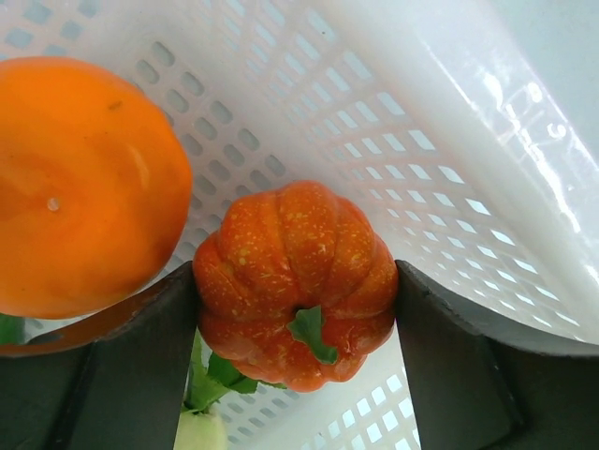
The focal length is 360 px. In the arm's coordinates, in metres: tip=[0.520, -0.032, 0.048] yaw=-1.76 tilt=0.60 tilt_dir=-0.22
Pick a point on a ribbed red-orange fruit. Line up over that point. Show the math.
Ribbed red-orange fruit: at (290, 263)
Spot straight below the gripper: (298, 269)
Error right in the image ≈ -0.002 m
Error up in the image ≈ 0.016 m
Image right, in the arm's axes = (cos(yaw), sin(yaw)) = (cos(-1.76), sin(-1.76)) = (-0.188, -0.982)
Image up, in the arm's axes = (-sin(yaw), cos(yaw)) = (0.982, -0.188)
Move = error right * image right + error up * image up = -0.002 * (-0.188, -0.982) + 0.016 * (0.982, -0.188) = (0.016, -0.001) m
Target = tip + move = (0.520, -0.032) + (0.016, -0.001) = (0.536, -0.033) m
Length of the move = sqrt(0.016^2 + (-0.001)^2) = 0.016 m
Lined up already (within 0.02 m)? 0.016 < 0.02, so yes
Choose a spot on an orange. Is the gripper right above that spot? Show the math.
Orange: at (80, 179)
Spot straight below the gripper: (298, 269)
Error right in the image ≈ -0.063 m
Error up in the image ≈ 0.043 m
Image right, in the arm's axes = (cos(yaw), sin(yaw)) = (cos(-1.76), sin(-1.76)) = (-0.188, -0.982)
Image up, in the arm's axes = (-sin(yaw), cos(yaw)) = (0.982, -0.188)
Move = error right * image right + error up * image up = -0.063 * (-0.188, -0.982) + 0.043 * (0.982, -0.188) = (0.054, 0.054) m
Target = tip + move = (0.520, -0.032) + (0.054, 0.054) = (0.574, 0.022) m
Length of the move = sqrt(0.054^2 + 0.054^2) = 0.076 m
Lined up (within 0.02 m)? 0.076 >= 0.02, so no
